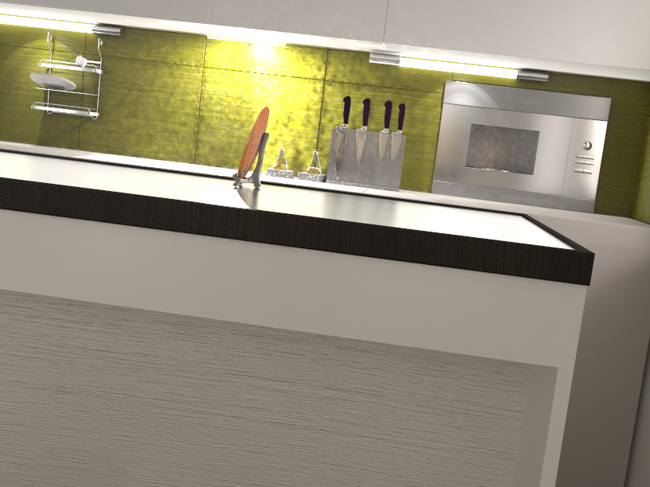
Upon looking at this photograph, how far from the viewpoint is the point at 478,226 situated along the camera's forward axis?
4.51 feet

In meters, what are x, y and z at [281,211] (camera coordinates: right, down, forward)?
(-0.08, -0.06, 1.24)

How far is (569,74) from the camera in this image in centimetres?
281

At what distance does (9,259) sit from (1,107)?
2.15 metres

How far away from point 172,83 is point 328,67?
0.67m

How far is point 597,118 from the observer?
9.20 feet

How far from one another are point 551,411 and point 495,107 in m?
1.90

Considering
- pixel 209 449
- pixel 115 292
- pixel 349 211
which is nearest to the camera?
pixel 115 292

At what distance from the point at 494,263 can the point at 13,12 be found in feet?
8.54

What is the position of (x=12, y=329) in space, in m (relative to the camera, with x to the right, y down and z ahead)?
(-0.65, 0.18, 1.48)

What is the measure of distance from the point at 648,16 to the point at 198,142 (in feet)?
5.96

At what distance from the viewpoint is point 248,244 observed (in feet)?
3.90

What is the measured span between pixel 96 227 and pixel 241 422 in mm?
507

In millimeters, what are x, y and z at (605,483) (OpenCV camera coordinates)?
(1011, 864, 2551)

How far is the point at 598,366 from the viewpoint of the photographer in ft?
8.19

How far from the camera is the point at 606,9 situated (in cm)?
245

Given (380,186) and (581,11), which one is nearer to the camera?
(581,11)

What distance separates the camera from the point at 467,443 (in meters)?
1.40

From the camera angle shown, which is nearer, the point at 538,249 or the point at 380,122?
the point at 538,249

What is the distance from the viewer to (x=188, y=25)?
2.73 meters

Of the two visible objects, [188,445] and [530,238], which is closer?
[530,238]

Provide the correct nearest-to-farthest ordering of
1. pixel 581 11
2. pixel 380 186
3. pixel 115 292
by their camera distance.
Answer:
1. pixel 115 292
2. pixel 581 11
3. pixel 380 186

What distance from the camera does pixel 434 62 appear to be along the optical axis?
2.83 metres
